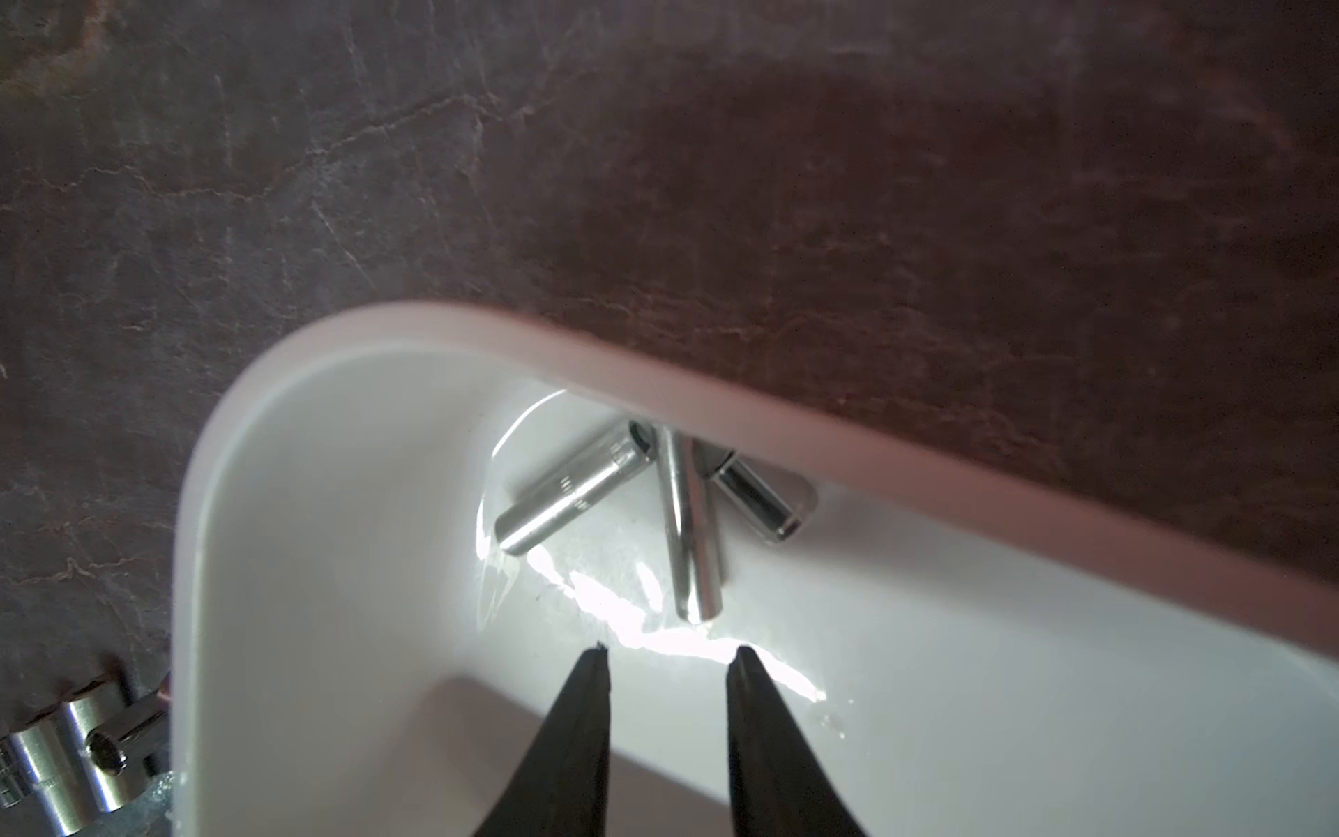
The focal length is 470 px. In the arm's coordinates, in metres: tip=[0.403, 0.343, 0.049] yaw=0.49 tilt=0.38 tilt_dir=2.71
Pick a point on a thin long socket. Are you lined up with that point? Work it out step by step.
Thin long socket: pixel (692, 536)
Going straight down, the gripper lands at: (688, 605)
Error right in the picture ≈ 0.000 m
Error up in the picture ≈ 0.018 m
Picture right, in the arm's axes = (cos(yaw), sin(yaw)) = (cos(0.49), sin(0.49)) = (0.882, 0.471)
Picture up, in the arm's axes = (-sin(yaw), cos(yaw)) = (-0.471, 0.882)
Move = error right × picture right + error up × picture up = 0.000 × (0.882, 0.471) + 0.018 × (-0.471, 0.882) = (-0.008, 0.016) m
New position = tip + move = (0.403, 0.343) + (-0.008, 0.016) = (0.395, 0.359) m
Length of the move = √((-0.008)² + 0.016²) = 0.018 m
Lined up (within 0.02 m)? 0.018 < 0.02, so yes
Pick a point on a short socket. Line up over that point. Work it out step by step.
Short socket: pixel (754, 499)
Going straight down, the gripper lands at: (688, 605)
Error right in the picture ≈ 0.015 m
Error up in the picture ≈ 0.028 m
Picture right, in the arm's axes = (cos(yaw), sin(yaw)) = (cos(0.49), sin(0.49)) = (0.882, 0.471)
Picture up, in the arm's axes = (-sin(yaw), cos(yaw)) = (-0.471, 0.882)
Move = error right × picture right + error up × picture up = 0.015 × (0.882, 0.471) + 0.028 × (-0.471, 0.882) = (0.000, 0.032) m
New position = tip + move = (0.403, 0.343) + (0.000, 0.032) = (0.403, 0.375) m
Length of the move = √(0.000² + 0.032²) = 0.032 m
Lined up to begin with (within 0.02 m)? 0.032 ≥ 0.02, so no
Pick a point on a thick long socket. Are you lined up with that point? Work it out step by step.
Thick long socket: pixel (572, 492)
Going straight down, the gripper lands at: (688, 605)
Error right in the picture ≈ -0.031 m
Error up in the picture ≈ 0.025 m
Picture right, in the arm's axes = (cos(yaw), sin(yaw)) = (cos(0.49), sin(0.49)) = (0.882, 0.471)
Picture up, in the arm's axes = (-sin(yaw), cos(yaw)) = (-0.471, 0.882)
Move = error right × picture right + error up × picture up = -0.031 × (0.882, 0.471) + 0.025 × (-0.471, 0.882) = (-0.039, 0.007) m
New position = tip + move = (0.403, 0.343) + (-0.039, 0.007) = (0.364, 0.350) m
Length of the move = √((-0.039)² + 0.007²) = 0.040 m
Lined up (within 0.02 m)? 0.040 ≥ 0.02, so no
